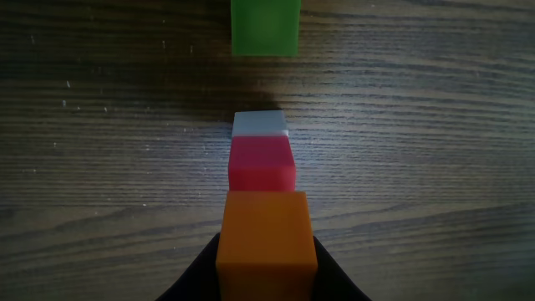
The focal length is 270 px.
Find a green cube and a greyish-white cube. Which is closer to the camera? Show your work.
Green cube: at (265, 27), depth ≈ 10.1 cm
Greyish-white cube: at (260, 124), depth ≈ 13.1 cm
Comparison: 10.1 < 13.1
Closer: green cube
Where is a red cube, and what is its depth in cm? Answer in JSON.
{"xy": [261, 163], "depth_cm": 10.3}
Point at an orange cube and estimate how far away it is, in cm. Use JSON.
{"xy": [267, 242], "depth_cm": 7.6}
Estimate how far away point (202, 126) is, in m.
0.148
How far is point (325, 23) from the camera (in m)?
0.126
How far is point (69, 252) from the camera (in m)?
0.190
